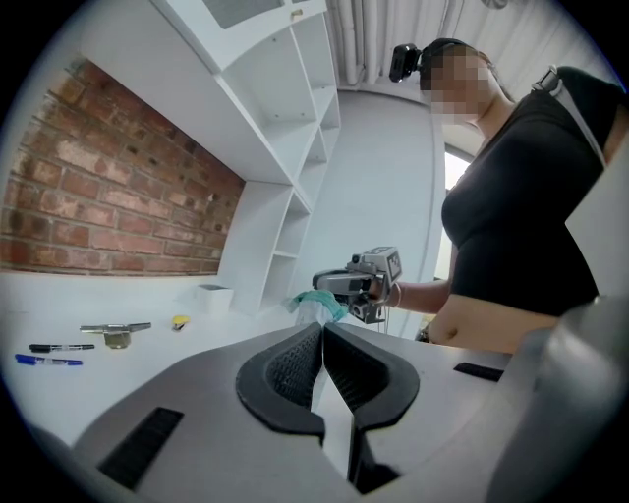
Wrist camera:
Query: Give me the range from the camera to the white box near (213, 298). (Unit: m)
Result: 0.398 metres
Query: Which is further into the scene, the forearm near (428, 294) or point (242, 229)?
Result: Point (242, 229)
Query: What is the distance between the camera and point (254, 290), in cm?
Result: 50.9 centimetres
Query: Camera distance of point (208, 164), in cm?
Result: 44.4 centimetres
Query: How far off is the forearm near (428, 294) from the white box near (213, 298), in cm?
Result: 58.6 centimetres
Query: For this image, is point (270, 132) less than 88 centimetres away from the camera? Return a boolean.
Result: True
